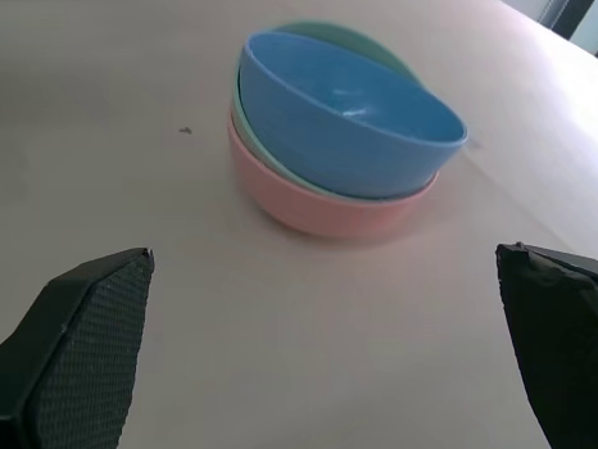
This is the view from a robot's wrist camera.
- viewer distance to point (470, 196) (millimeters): 385
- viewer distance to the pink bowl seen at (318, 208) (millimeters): 275
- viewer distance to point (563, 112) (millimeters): 537
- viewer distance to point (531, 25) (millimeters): 774
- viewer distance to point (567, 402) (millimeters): 78
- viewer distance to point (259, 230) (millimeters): 298
